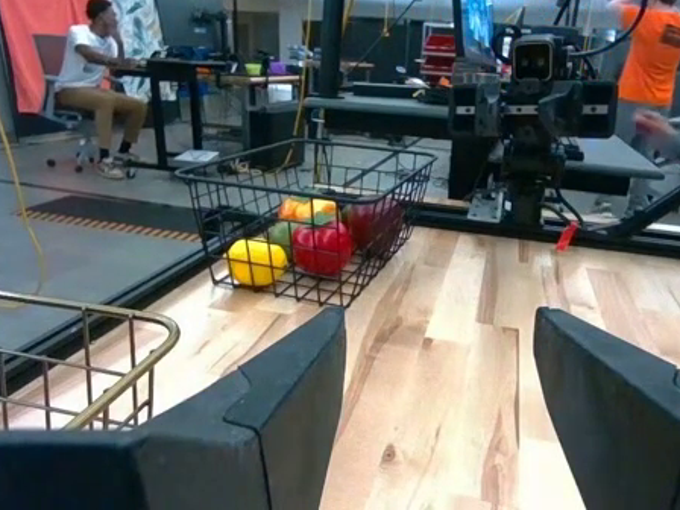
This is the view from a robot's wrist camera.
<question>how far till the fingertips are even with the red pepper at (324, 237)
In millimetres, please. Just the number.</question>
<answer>419</answer>
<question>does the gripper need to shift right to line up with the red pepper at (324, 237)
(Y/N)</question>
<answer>N</answer>
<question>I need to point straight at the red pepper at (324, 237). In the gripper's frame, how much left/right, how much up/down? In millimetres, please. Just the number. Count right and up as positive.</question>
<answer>(-93, -127)</answer>
